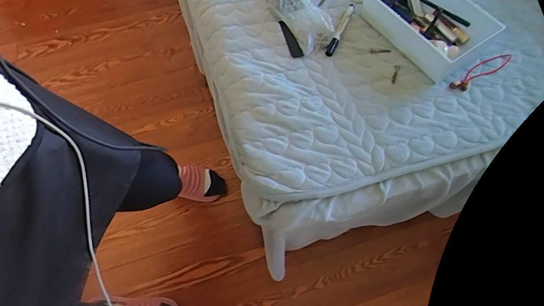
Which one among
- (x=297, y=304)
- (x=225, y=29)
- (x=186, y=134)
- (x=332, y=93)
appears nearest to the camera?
(x=332, y=93)

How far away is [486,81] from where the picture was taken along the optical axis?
62.5cm

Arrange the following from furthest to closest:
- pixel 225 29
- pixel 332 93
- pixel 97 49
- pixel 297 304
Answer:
pixel 97 49
pixel 297 304
pixel 225 29
pixel 332 93

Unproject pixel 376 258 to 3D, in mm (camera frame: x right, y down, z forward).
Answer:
(298, 301, 945)

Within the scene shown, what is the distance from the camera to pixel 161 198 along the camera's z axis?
56.7cm

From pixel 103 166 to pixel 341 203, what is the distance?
34.7cm

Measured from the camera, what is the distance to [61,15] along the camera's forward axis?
1.214m

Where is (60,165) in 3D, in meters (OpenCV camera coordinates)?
(-0.230, 0.013, 0.360)

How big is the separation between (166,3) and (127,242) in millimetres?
865

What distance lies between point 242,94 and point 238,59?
0.079 meters

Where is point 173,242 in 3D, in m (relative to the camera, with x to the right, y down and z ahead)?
(-0.282, 0.257, 0.948)

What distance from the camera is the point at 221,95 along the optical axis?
2.089 feet

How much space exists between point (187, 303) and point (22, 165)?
695mm

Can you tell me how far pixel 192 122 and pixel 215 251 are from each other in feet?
1.357

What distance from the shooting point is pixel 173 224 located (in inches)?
37.99

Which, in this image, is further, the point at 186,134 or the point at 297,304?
the point at 186,134

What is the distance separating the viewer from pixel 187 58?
1.147 metres

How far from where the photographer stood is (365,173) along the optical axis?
53.4 cm

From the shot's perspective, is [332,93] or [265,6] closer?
[332,93]

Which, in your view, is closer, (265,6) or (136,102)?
(265,6)

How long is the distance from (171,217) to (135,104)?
40.5 cm

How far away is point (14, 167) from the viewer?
0.311 m

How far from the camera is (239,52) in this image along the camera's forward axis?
634 millimetres
